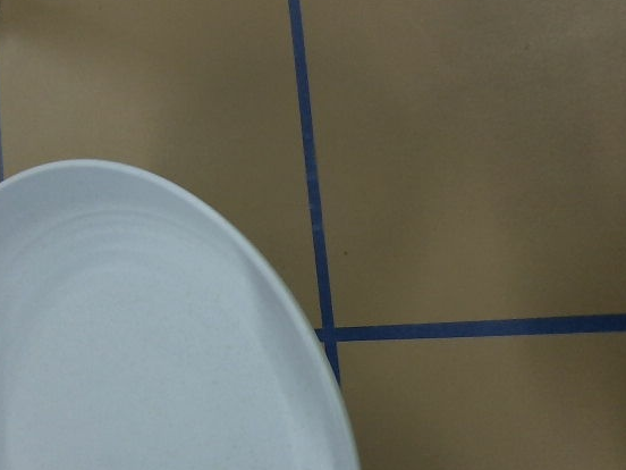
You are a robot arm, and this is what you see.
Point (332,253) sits 35.9 centimetres from the camera.
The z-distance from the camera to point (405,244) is 33.6 centimetres.
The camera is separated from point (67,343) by 20.4 centimetres.
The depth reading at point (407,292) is 33.5 centimetres.
